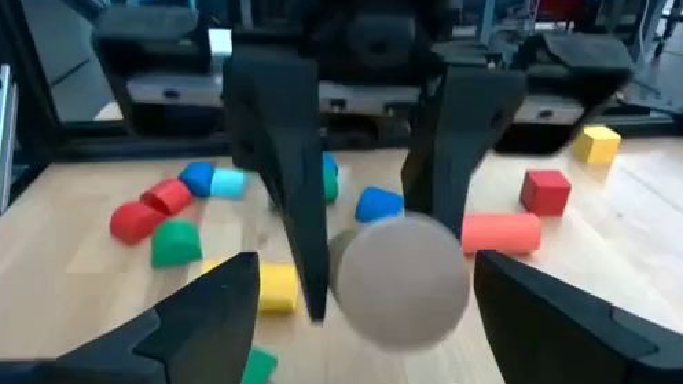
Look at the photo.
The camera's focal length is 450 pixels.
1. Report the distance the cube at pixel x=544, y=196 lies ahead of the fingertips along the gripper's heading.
25.4 centimeters
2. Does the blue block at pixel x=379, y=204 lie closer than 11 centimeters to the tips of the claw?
no
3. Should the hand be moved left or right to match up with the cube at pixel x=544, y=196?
right
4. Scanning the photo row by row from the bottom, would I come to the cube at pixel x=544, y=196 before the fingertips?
no
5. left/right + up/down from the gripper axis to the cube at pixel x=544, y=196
17.6 centimeters right, then 8.0 centimeters down
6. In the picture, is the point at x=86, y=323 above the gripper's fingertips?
no
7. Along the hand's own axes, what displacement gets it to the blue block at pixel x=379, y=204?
3.6 centimeters right, then 8.5 centimeters down, then 24.9 centimeters forward
